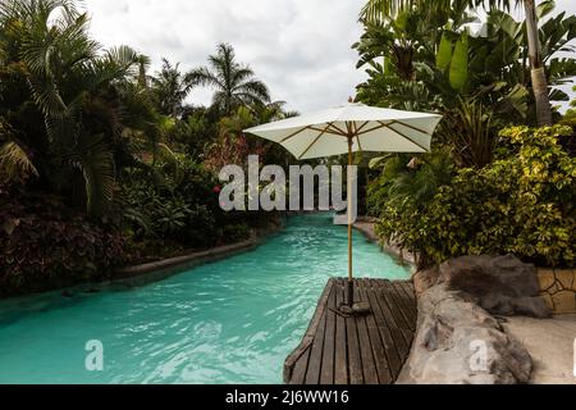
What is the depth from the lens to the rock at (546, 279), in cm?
425.0
